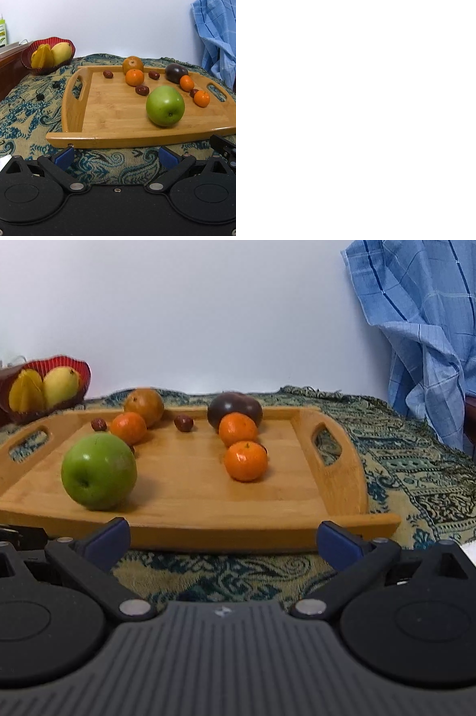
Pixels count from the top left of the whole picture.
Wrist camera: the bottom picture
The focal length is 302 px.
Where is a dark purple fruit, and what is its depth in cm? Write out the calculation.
Position in the image: (234, 409)
Edges: (207, 411), (261, 406)
Apparent size = sqrt((261 - 207)**2 + (411 - 406)**2) = 54 px
Actual size ~ 6.4 cm
Distance from the camera = focal length * actual size / apparent size = 302 * 6.4 / 54 = 35.8 cm
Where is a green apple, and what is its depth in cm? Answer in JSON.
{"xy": [99, 472], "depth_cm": 19.8}
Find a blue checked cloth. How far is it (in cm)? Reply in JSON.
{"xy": [450, 320], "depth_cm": 51.7}
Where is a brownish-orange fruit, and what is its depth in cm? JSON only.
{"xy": [145, 406], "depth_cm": 36.6}
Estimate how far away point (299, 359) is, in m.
0.738
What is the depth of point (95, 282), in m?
0.664
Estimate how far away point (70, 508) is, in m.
0.225
